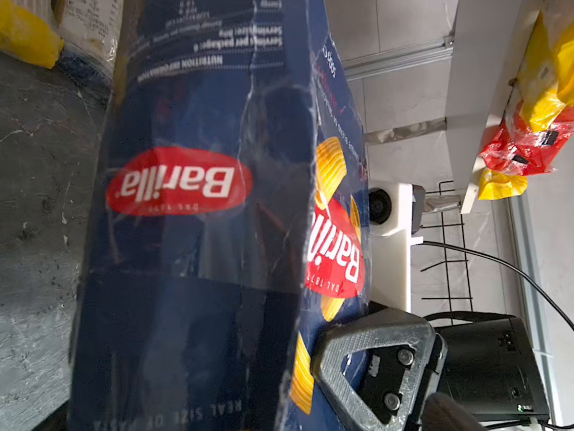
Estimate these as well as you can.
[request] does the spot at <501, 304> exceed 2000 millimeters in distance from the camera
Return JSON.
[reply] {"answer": false}
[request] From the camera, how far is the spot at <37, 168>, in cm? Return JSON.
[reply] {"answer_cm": 21.6}
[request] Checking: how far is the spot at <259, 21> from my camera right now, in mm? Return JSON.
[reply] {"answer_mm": 82}
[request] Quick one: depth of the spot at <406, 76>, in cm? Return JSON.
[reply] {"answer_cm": 89.6}
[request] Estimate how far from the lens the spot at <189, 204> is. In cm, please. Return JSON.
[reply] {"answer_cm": 6.7}
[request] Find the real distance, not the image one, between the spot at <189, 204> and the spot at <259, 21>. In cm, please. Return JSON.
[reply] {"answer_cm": 4.6}
